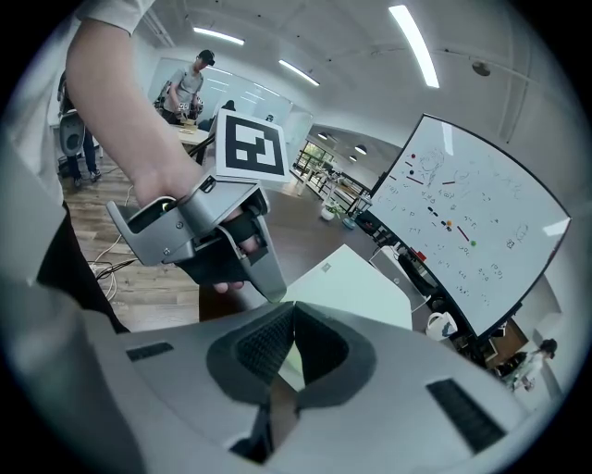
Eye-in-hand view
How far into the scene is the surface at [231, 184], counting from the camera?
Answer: Approximately 9.1 centimeters.
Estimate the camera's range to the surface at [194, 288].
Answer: The surface at [194, 288] sits about 85.2 centimeters away.
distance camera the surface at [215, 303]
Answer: About 16.7 centimeters from the camera.
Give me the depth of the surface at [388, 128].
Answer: Somewhere near 245.8 centimeters.
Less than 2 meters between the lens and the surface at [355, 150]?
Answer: no
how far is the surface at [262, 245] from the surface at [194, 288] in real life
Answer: Best guess: 108.0 centimeters.
